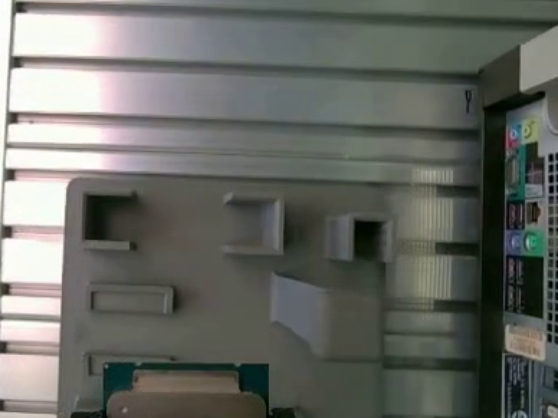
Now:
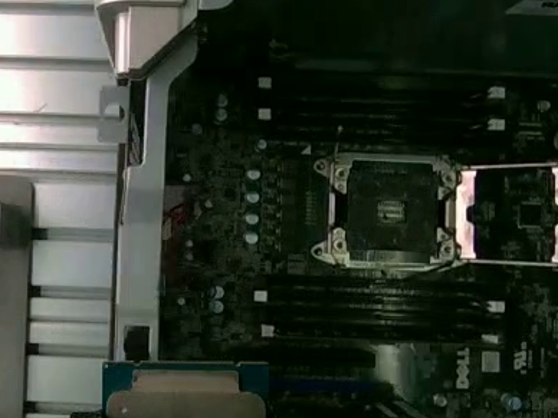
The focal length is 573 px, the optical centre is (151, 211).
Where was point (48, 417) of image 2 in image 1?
out of view
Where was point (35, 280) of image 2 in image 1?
[387, 293]
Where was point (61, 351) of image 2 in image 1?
[419, 364]
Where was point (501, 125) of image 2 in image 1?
out of view
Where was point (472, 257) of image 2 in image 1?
out of view
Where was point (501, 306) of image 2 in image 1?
out of view
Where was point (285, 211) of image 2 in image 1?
out of view
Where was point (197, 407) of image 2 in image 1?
moved
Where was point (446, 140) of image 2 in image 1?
out of view
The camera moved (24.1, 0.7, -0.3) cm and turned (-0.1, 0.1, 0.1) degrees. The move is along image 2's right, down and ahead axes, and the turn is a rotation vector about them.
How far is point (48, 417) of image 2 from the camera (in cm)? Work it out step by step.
Same point in image 1: out of view, so can't triangulate
Estimated depth ≈ 38.9 cm
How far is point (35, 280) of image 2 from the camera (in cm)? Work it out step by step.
Same point in image 1: (387, 293)
Lens distortion: small
With the camera's turn undone = (387, 293) rotated by (0.1, -0.1, -0.1) degrees = (386, 292)
Parallax in x = 386 − 35 = 351 px
Pixels from centre = 386 − 151 = 235 px
Depth = (focal length × move right − pixels from centre × move ahead) / parallax = (573 × 24.1 − 235 × (-0.3)) / 351 = (13809.3 − (-70.5)) / 351 = 13879.8 / 351 = 39.5 cm
